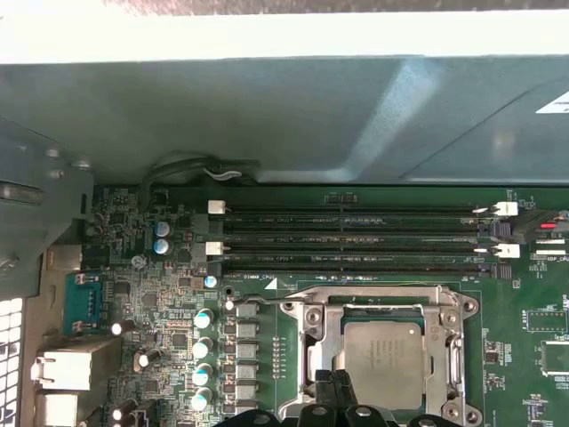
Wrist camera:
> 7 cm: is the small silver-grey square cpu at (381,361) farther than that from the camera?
yes
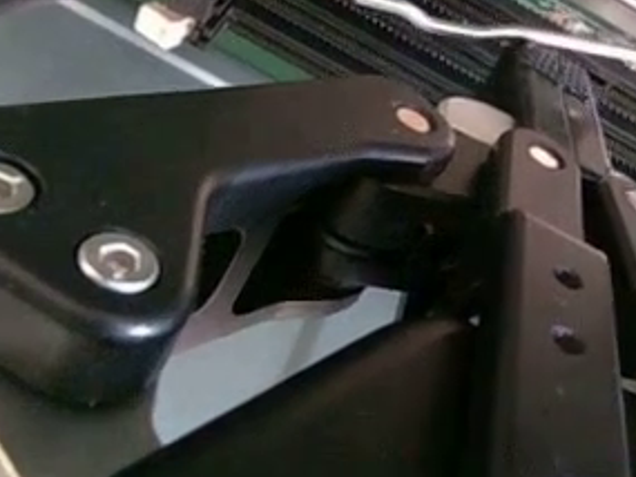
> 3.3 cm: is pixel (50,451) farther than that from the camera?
yes
